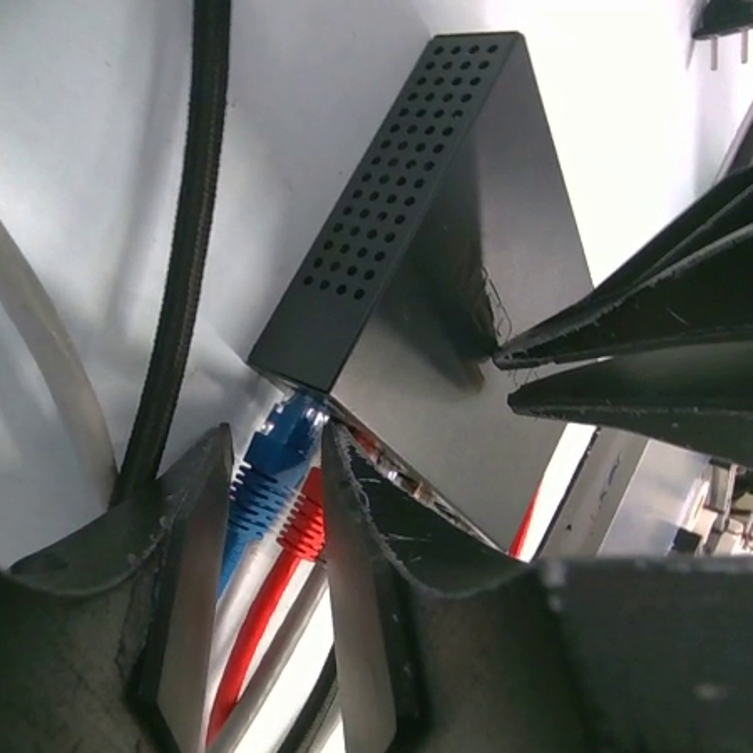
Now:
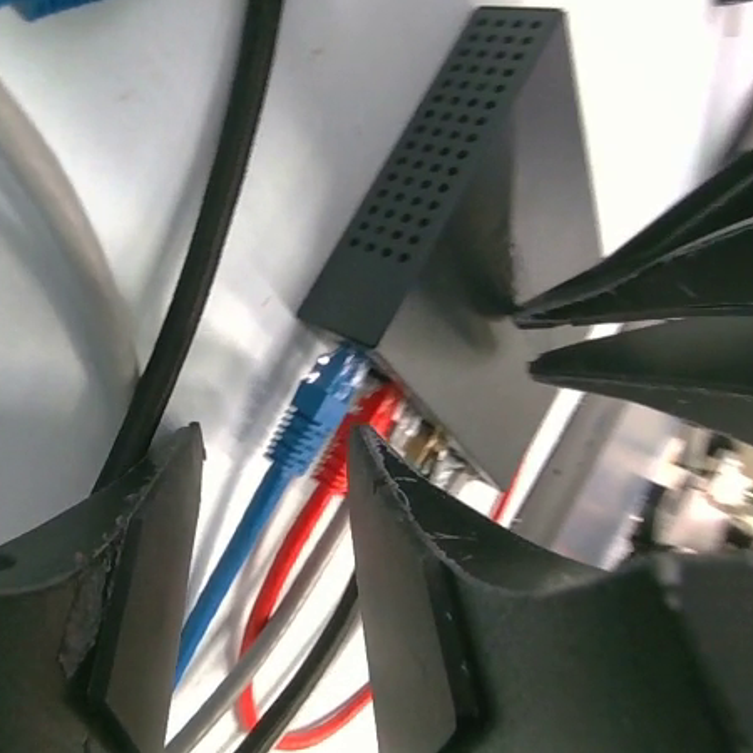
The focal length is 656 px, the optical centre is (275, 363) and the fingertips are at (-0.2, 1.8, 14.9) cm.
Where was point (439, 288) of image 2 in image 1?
[403, 326]
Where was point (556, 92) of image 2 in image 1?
[520, 117]
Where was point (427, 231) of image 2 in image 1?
[383, 265]
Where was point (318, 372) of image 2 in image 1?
[272, 423]
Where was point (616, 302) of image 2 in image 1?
[601, 334]
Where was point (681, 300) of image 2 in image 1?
[672, 328]
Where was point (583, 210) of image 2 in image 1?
[563, 243]
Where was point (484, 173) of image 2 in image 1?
[444, 201]
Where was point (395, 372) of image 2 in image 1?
[360, 421]
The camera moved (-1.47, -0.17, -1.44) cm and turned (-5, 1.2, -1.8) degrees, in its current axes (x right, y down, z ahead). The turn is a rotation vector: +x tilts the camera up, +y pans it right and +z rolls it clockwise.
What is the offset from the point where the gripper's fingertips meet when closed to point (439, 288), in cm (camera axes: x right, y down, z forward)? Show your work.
In image 1: (403, 326)
Lens distortion: small
With the camera's turn undone = (403, 326) rotated by (5, -1.2, 1.8) degrees = (392, 272)
Disparity in x = 392 - 439 = -47 px
Pixels from centre = 392 - 275 = 117 px
Depth = (focal length × move right - pixels from centre × move ahead) / disparity = (656 × (-1.47) - 117 × (-1.44)) / (-47) = (-964.32 - (-168.48)) / (-47) = -795.84 / (-47) = 16.9 cm
Right of the camera = (x - centre x) × depth / focal length = (439 - 275) × 16.9 / 656 = 4.2 cm
Down from the camera = (y - centre y) × depth / focal length = (288 - 363) × 16.9 / 656 = -1.9 cm
Offset = (right, down, depth) - fingertips = (4.2, -1.9, 16.9) - (-0.2, 1.8, 14.9) = (4.4, -3.7, 2.0) cm
Between the fingers? no
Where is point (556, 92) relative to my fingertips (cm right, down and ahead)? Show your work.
In image 1: (520, 117)
Lens distortion: small
With the camera's turn undone = (520, 117) rotated by (5, -1.2, 1.8) degrees = (522, 60)
Disparity in x = 522 - 556 = -34 px
Pixels from centre = 522 - 275 = 247 px
Depth = (focal length × move right - pixels from centre × move ahead) / disparity = (656 × (-1.47) - 247 × (-1.44)) / (-34) = (-964.32 - (-355.68)) / (-34) = -608.64 / (-34) = 17.9 cm
Right of the camera ≈ 7.8 cm
Down from the camera ≈ -7.5 cm
Offset = (right, down, depth) - fingertips = (7.8, -7.5, 17.9) - (-0.2, 1.8, 14.9) = (8.0, -9.3, 3.0) cm
Between the fingers? no
